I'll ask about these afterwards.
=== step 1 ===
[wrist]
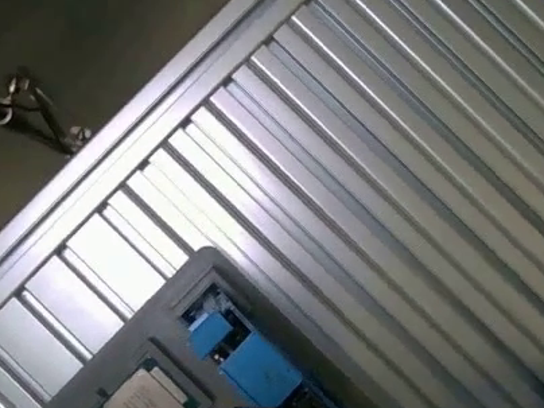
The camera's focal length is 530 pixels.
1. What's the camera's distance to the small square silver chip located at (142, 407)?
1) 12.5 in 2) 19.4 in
1
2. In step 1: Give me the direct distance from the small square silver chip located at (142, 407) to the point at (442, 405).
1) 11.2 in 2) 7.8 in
2
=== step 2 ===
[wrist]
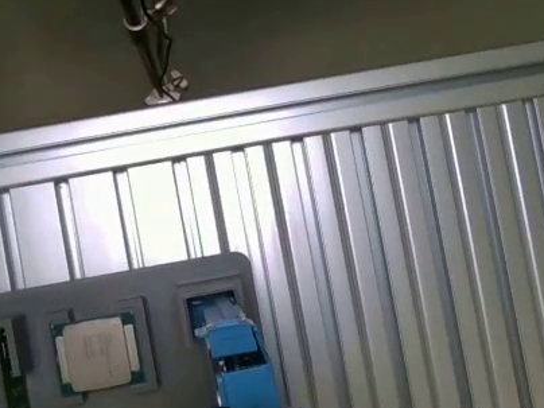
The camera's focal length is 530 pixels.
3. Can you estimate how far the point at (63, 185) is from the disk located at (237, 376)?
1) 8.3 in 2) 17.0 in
1
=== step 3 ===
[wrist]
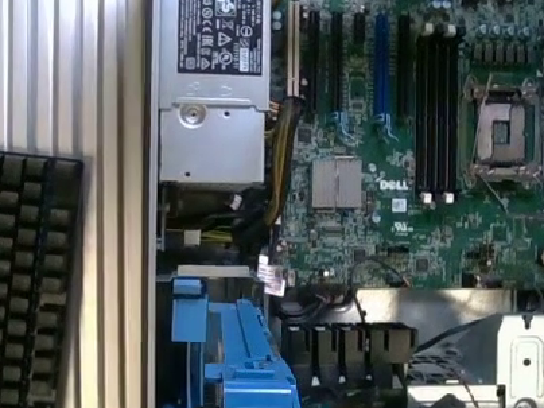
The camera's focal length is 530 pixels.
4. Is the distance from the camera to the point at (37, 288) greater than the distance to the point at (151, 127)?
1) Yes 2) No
1
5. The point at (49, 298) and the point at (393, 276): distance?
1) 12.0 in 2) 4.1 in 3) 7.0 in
1
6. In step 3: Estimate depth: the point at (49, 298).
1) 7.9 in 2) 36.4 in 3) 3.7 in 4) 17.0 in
4
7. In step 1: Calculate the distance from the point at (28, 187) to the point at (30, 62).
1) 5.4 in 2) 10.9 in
2
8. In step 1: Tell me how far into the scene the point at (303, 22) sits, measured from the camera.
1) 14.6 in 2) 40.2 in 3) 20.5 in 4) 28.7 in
1
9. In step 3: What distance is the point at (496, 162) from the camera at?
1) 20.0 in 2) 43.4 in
1
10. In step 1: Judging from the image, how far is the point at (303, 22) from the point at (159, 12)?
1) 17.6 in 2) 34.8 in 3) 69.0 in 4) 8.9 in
2
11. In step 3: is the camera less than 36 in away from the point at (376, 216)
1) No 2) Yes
2
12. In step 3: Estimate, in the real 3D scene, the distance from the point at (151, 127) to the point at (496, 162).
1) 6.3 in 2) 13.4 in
2
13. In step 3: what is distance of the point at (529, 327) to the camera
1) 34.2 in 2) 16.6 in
2
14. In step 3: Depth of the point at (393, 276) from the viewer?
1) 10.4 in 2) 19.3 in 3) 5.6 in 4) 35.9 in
2
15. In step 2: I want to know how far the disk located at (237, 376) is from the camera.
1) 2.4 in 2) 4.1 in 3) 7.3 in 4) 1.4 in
3
